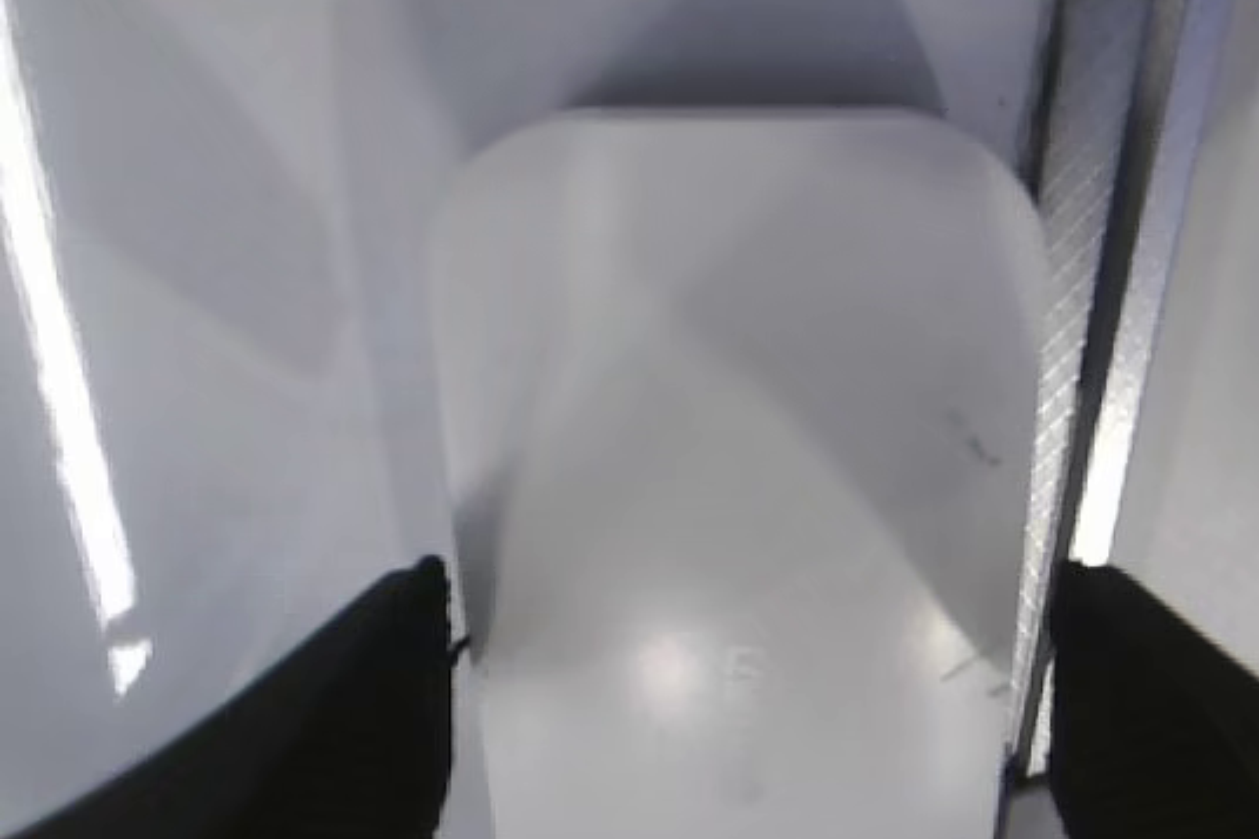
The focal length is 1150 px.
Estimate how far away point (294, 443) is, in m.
0.156
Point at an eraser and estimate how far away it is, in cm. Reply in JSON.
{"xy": [738, 539], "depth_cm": 12.4}
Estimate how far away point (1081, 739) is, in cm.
11.0
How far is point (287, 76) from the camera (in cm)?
13.4
